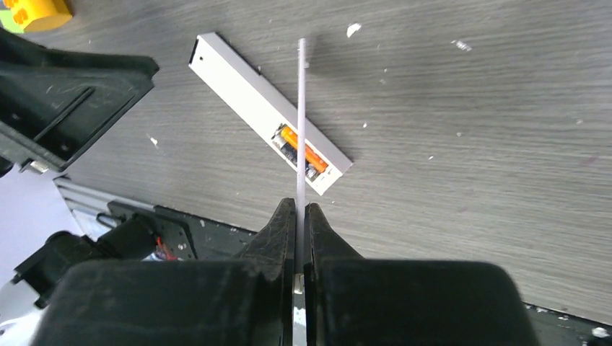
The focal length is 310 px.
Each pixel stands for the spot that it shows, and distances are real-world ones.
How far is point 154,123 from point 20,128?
16.6 cm

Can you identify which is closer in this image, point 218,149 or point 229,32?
point 229,32

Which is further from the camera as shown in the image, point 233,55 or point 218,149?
point 218,149

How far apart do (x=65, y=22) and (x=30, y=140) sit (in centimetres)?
24.2

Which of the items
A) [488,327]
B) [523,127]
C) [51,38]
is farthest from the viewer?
[51,38]

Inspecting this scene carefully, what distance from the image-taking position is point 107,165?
1.539ft

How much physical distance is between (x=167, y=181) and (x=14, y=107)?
21.2 centimetres

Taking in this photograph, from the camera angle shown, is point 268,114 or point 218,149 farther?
point 218,149

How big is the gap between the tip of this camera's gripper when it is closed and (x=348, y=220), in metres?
0.127

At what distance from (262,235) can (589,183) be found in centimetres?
18.0

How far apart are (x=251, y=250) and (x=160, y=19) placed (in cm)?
27.3

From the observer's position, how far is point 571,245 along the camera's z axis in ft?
0.608

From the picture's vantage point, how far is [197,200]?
0.379 m

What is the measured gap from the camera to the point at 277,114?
8.92 inches

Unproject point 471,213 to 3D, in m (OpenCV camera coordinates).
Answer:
(0.110, 0.027, 0.209)

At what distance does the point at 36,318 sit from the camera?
33.6 cm

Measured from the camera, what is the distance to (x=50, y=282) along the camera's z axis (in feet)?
1.157

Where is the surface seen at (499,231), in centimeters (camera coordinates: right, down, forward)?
(12.6, 3.8, 20.4)

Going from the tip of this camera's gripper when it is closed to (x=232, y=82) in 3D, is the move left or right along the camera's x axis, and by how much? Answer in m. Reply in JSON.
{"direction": "left", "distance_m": 0.054}

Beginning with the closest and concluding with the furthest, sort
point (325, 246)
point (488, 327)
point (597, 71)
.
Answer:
point (488, 327) < point (325, 246) < point (597, 71)

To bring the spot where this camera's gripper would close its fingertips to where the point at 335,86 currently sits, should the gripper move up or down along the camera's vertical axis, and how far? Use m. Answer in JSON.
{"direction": "up", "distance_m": 0.078}

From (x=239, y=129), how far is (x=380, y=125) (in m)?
0.134

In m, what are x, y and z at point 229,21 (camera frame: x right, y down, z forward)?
(-0.061, -0.118, 0.239)

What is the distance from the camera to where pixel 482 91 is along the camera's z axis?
0.173 m

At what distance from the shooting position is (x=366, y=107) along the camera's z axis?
0.700 ft

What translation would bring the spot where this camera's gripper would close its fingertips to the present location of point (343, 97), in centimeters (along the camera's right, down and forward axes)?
(2.8, -7.0, 6.9)

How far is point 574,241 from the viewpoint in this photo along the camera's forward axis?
0.183 metres
